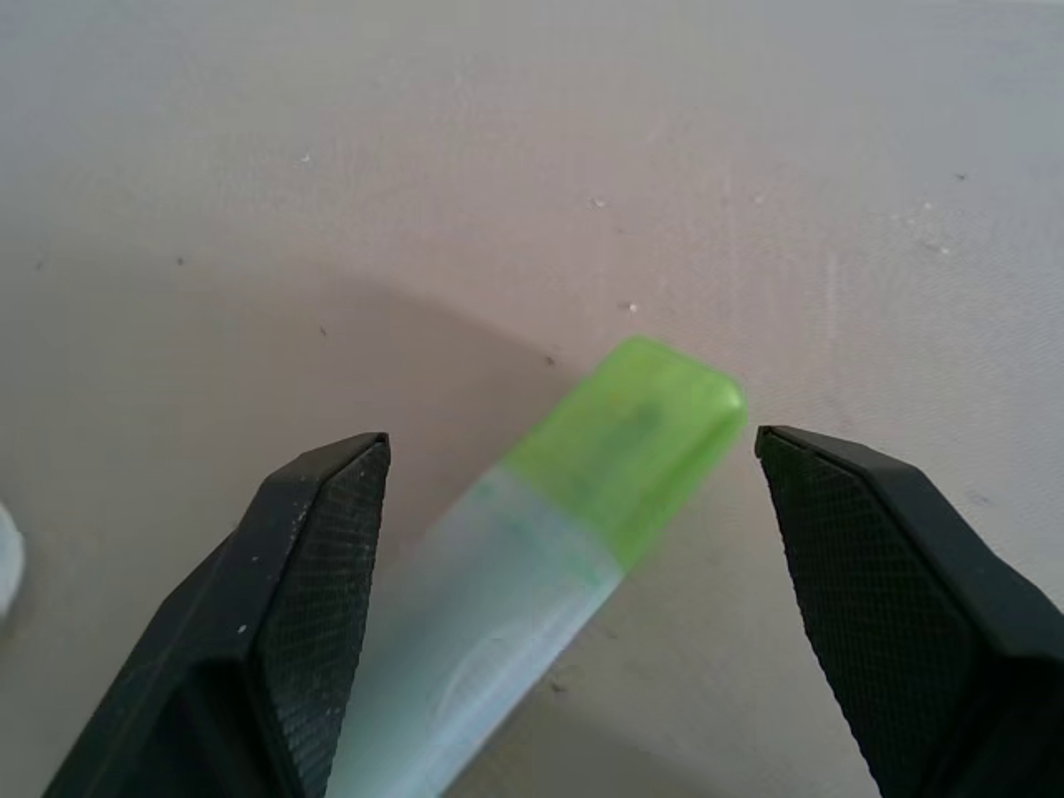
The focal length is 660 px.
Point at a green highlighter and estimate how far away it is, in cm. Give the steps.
Location: (516, 569)
Opposite edges: (445, 515), (579, 629)
Span in the image = √((579 − 445)² + (629 − 515)²) = 176 px
Real span ≈ 2.6 cm
Distance from the camera = focal length × real span / span in the image = 660 × 2.6 / 176 = 9.8 cm
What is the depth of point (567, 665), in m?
0.098
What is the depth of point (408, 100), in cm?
16.4
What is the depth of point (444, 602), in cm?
9.2
